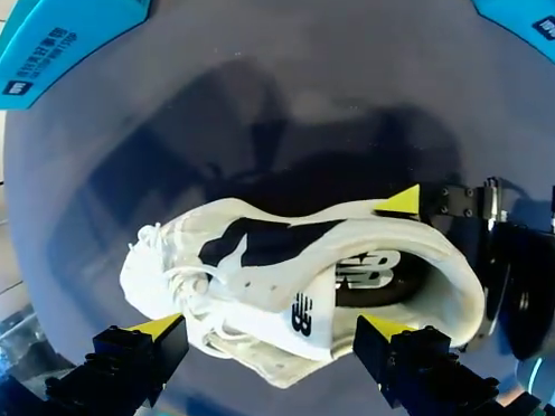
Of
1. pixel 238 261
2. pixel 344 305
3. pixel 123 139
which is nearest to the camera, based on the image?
pixel 238 261

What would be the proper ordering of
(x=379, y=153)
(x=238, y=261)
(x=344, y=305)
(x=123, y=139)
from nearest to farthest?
(x=238, y=261)
(x=344, y=305)
(x=379, y=153)
(x=123, y=139)

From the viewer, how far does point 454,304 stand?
3.98 inches

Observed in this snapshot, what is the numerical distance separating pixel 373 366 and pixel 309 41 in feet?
0.784

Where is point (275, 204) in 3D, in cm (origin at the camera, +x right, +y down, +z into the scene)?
(-0.1, -0.3, 20.5)

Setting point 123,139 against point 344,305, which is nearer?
point 344,305

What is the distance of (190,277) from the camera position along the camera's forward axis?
144 millimetres

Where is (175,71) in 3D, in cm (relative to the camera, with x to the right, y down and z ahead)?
(-10.2, -14.2, 19.5)

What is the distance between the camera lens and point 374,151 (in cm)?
18.5

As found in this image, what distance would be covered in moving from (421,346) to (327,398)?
273mm

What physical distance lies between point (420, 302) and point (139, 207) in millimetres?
276

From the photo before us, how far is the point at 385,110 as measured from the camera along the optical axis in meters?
0.178

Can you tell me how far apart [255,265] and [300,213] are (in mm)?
88

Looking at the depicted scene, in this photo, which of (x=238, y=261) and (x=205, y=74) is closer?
(x=238, y=261)

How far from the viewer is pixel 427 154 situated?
0.178 m

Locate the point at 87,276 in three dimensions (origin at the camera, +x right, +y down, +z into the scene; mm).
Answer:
(-291, 98, 265)

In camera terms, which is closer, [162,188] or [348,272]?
[348,272]

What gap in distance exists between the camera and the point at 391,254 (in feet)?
0.511

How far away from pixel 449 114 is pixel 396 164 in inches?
3.17

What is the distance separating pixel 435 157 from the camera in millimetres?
177

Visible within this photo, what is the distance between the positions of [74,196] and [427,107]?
43.3 cm

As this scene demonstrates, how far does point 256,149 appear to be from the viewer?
0.199 m

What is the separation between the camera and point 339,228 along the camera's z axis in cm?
13.6
